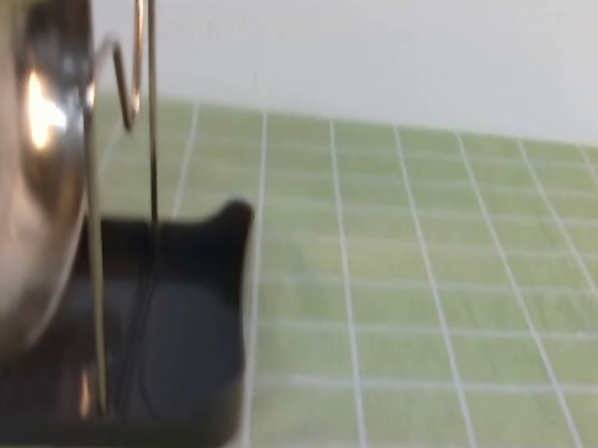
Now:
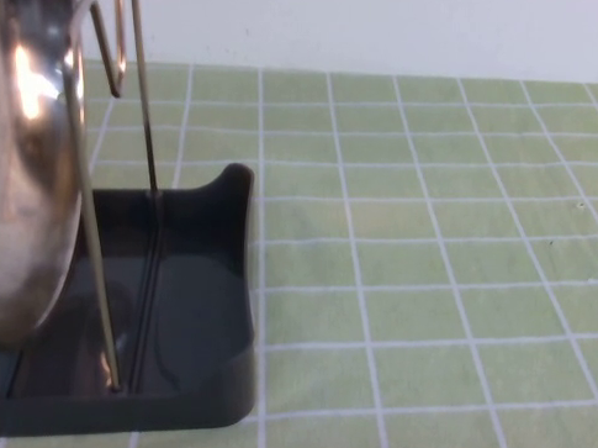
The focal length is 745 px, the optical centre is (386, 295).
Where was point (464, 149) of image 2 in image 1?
[460, 200]
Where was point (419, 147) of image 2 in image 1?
[417, 195]
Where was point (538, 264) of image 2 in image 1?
[527, 315]
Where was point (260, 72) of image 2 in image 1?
[265, 114]
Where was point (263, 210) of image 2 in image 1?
[260, 245]
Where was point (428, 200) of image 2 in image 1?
[423, 246]
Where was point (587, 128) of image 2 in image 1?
[580, 189]
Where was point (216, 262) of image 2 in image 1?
[210, 292]
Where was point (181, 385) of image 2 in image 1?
[167, 410]
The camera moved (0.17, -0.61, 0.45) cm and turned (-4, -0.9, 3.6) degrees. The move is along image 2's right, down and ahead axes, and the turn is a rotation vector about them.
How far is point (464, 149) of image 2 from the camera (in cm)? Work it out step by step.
Same point in image 1: (460, 200)
Lens distortion: small
Corrected for the turn = (460, 200) rotated by (4, 0.9, -3.6) degrees = (465, 141)
Parallax in y = 141 - 149 = -8 px, too small to triangulate
Depth: about 47.0 cm
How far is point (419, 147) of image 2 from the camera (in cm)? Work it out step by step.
Same point in image 1: (417, 195)
Lens distortion: small
Corrected for the turn = (417, 195) rotated by (4, 0.9, -3.6) degrees = (421, 139)
Parallax in y = 139 - 147 = -8 px, too small to triangulate
Depth: about 46.8 cm
